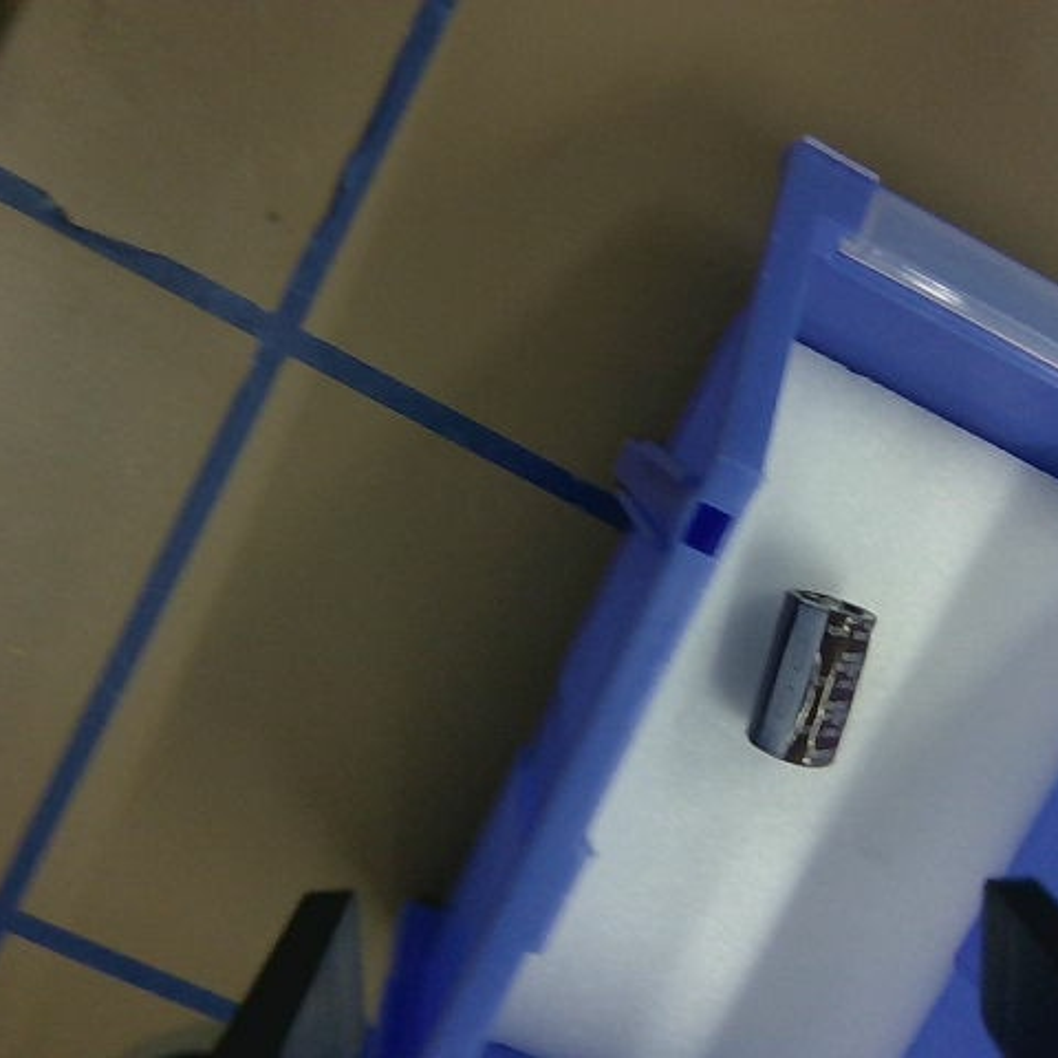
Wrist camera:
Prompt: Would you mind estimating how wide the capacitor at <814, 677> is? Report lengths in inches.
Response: 1.2

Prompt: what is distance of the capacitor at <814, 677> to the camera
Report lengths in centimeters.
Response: 34.4

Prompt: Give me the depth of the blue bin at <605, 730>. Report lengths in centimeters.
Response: 24.6

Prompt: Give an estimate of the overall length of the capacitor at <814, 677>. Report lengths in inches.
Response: 2.3

